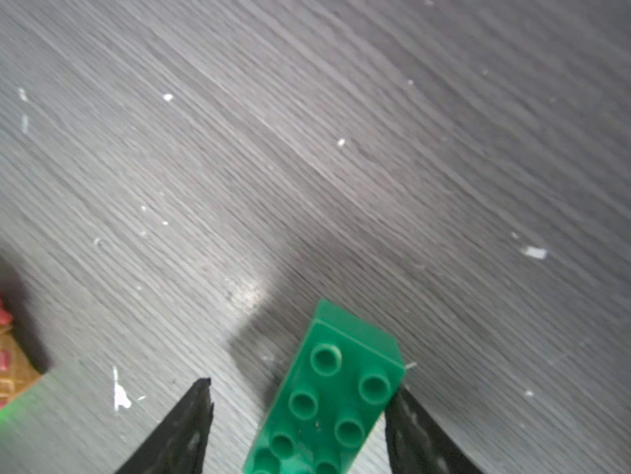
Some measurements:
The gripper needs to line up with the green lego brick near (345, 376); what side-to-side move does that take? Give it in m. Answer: right by 0.013
